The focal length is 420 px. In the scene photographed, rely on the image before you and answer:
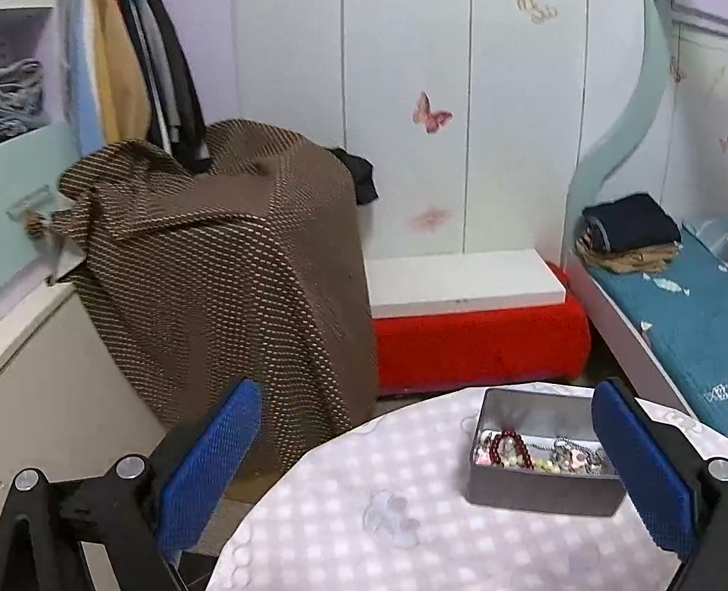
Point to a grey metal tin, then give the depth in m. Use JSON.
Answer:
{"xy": [536, 491], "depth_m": 0.303}

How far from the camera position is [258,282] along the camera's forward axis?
0.656 metres

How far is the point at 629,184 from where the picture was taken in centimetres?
126.3

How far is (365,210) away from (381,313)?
0.380 m

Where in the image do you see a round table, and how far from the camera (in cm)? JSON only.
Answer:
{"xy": [358, 576], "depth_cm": 29.5}

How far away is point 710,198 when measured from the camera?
124.7cm

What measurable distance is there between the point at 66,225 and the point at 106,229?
86 millimetres

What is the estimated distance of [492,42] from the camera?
1084 mm

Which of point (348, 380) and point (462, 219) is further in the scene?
point (462, 219)

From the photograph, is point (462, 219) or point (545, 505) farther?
point (462, 219)

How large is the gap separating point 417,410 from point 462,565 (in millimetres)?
190

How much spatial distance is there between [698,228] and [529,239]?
2.390 feet

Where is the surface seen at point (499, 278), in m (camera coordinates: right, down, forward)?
(0.424, -0.051, 1.280)

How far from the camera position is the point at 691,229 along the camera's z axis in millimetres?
1284

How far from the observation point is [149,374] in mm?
838

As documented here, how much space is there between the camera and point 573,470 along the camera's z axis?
345mm

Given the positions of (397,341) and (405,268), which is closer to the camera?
(397,341)

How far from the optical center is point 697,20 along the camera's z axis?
88.6 cm

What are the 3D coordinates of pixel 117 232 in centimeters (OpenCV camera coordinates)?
(-45.3, -10.2, 66.8)
